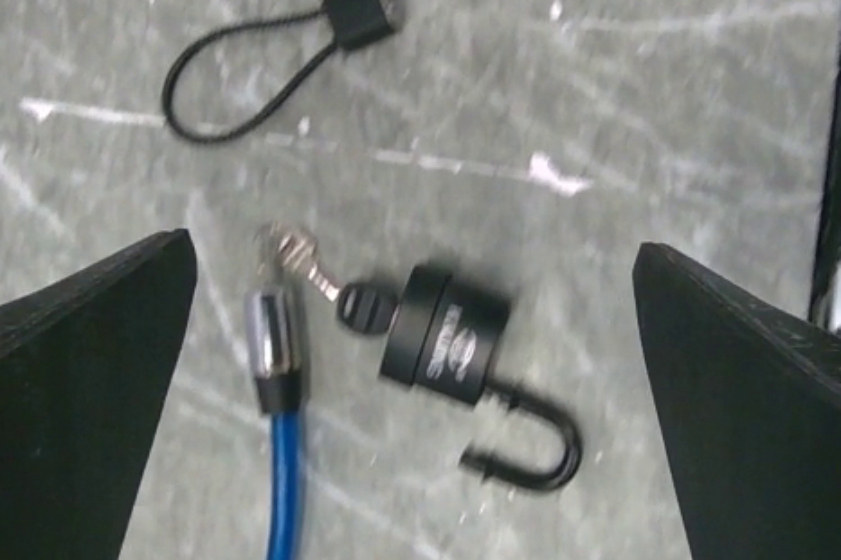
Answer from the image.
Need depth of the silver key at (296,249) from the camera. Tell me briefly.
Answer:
0.400 metres.
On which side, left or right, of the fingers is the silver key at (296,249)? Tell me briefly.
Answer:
My answer: left.
